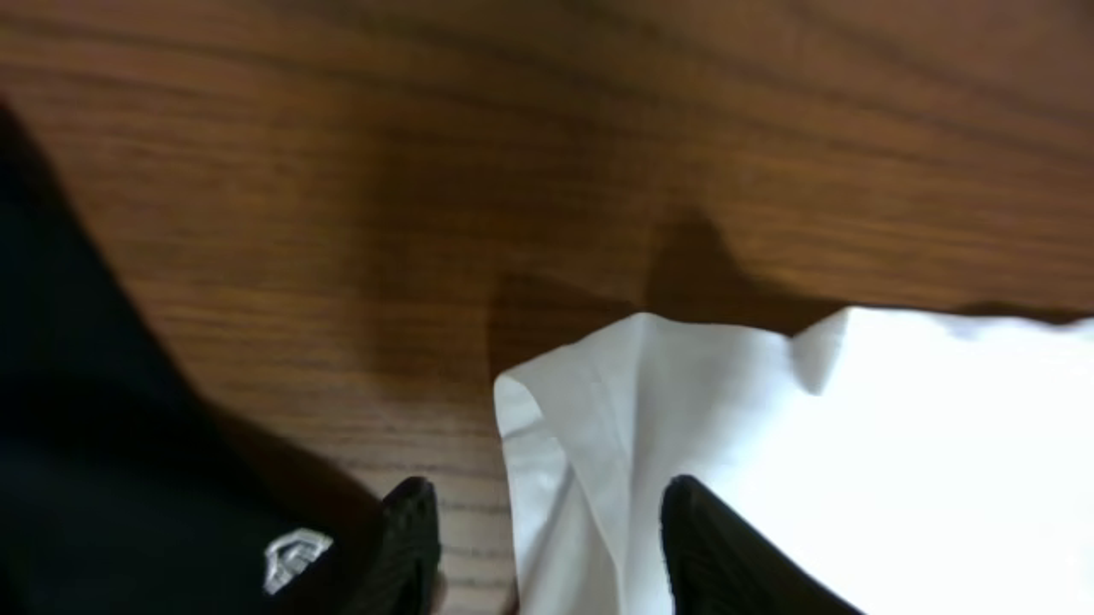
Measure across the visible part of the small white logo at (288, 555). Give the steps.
Real span ≈ 1.6 cm
Edges: (265, 574), (317, 533)
Span in pixels = √((317 − 265)² + (574 − 533)²) = 66 px
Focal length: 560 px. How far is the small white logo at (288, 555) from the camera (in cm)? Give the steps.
Distance from the camera = focal length × real span / span in pixels = 560 × 1.6 / 66 = 13.6 cm
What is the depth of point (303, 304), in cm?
14.6
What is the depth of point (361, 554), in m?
0.066
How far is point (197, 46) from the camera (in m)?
0.140
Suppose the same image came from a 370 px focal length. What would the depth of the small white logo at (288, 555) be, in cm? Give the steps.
Distance from the camera = focal length × real span / span in pixels = 370 × 1.6 / 66 = 9.0 cm
